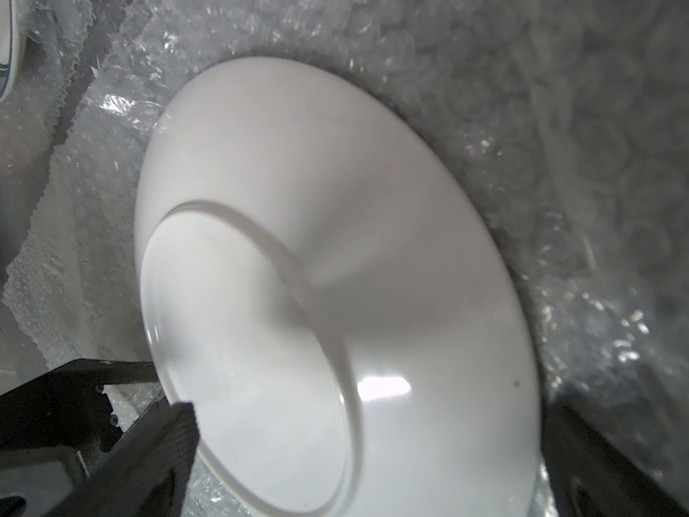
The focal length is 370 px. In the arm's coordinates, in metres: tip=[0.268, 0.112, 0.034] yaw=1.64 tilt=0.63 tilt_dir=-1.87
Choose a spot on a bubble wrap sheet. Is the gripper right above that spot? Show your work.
Bubble wrap sheet: at (641, 53)
Going straight down, the gripper lands at: (393, 406)
Offset right in the image ≈ 0.043 m
Offset up in the image ≈ 0.083 m
Image right, in the arm's axes = (cos(yaw), sin(yaw)) = (cos(1.64), sin(1.64)) = (-0.069, 0.998)
Image up, in the arm's axes = (-sin(yaw), cos(yaw)) = (-0.998, -0.069)
Move = offset right × image right + offset up × image up = 0.043 × (-0.069, 0.998) + 0.083 × (-0.998, -0.069) = (-0.086, 0.037) m
Goal = tip + move = (0.268, 0.112) + (-0.086, 0.037) = (0.182, 0.149) m
Distance to move = √((-0.086)² + 0.037²) = 0.094 m
Lined up (within 0.02 m)? 0.094 ≥ 0.02, so no
